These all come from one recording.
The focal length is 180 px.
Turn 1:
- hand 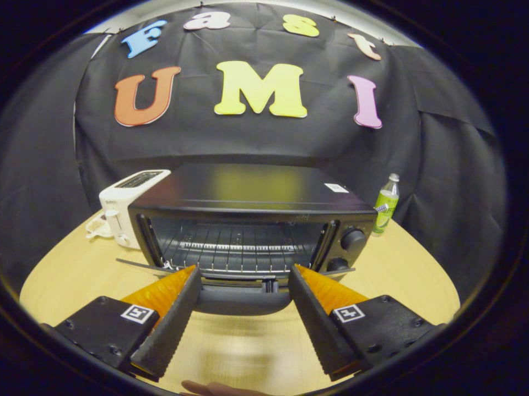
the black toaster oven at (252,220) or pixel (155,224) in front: The black toaster oven at (252,220).
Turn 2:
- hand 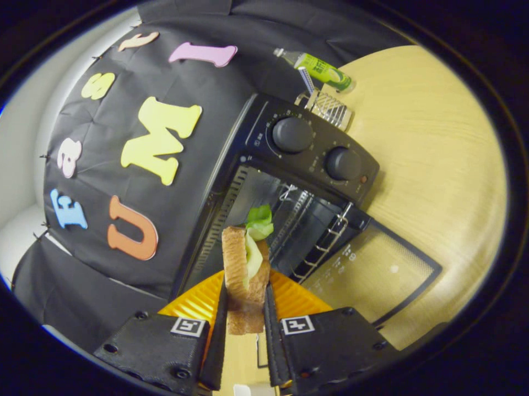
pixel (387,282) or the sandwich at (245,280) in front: The sandwich at (245,280).
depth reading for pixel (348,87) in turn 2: 298 mm.
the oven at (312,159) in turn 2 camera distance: 134 mm.
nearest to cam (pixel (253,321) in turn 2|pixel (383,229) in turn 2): Pixel (253,321) in turn 2.
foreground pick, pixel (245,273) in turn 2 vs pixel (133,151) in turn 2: Pixel (245,273) in turn 2.
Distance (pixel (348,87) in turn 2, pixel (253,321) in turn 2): 478 mm.
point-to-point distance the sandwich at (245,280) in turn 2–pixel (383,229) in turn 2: 151 mm.
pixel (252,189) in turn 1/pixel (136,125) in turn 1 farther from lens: Pixel (136,125) in turn 1.
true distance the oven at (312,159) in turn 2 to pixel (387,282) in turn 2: 159 mm.
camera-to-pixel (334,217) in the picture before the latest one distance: 188 mm.
